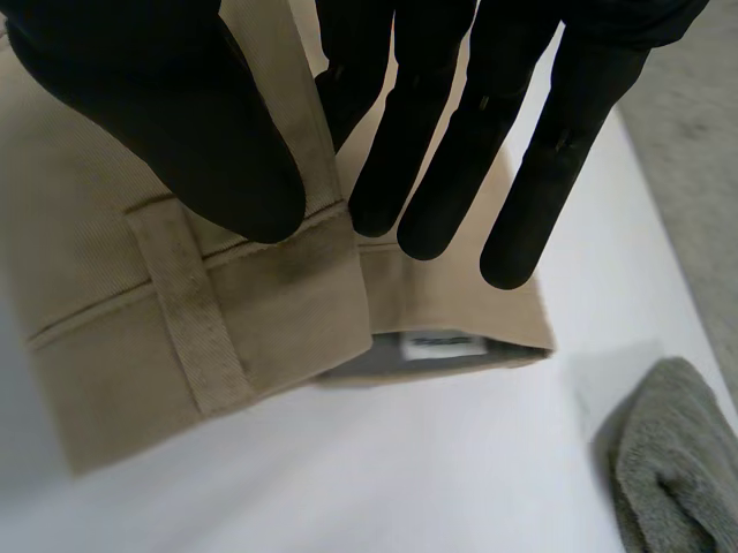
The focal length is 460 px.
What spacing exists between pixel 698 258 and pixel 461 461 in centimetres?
53.4

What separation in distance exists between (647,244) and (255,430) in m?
0.53

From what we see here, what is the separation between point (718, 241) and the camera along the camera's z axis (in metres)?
0.57

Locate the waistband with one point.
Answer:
(117, 289)

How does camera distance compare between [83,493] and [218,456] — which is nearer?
[83,493]

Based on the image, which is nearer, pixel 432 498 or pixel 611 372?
pixel 432 498

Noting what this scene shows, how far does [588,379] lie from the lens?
0.35 metres

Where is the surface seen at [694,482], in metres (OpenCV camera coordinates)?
(0.225, 0.143, 0.307)

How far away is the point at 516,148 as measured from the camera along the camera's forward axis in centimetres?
39.6

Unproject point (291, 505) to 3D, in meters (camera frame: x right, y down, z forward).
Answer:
(-0.030, 0.094, 0.182)

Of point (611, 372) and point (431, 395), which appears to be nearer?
point (431, 395)

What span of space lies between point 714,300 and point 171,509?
681 mm

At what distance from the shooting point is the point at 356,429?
0.21m

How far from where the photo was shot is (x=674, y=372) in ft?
1.32

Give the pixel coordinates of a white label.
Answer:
[436, 345]

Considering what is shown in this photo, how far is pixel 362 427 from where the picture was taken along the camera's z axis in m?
0.21

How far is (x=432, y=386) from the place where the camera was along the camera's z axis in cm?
24.4

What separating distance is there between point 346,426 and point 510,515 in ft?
0.40

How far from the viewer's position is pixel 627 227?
0.51 metres
